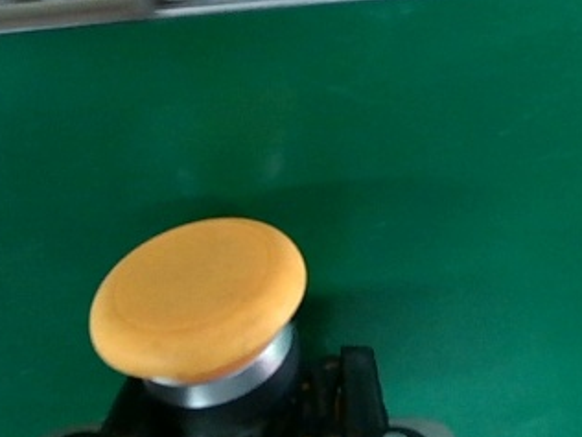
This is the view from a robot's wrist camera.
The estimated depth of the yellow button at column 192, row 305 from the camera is 12.3 cm.
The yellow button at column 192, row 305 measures 3.7 cm across.
